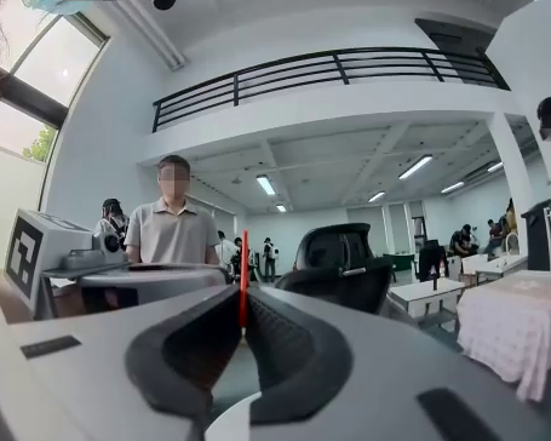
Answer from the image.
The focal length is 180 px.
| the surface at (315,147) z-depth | 2.68 meters |
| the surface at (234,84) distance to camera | 2.09 meters |
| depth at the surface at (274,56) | 2.01 meters |
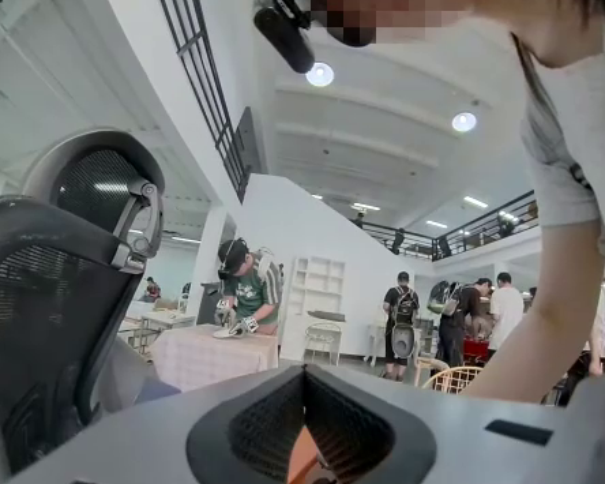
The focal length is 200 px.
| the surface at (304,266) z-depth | 3.60 meters |
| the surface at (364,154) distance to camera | 5.07 meters |
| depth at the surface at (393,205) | 6.30 meters |
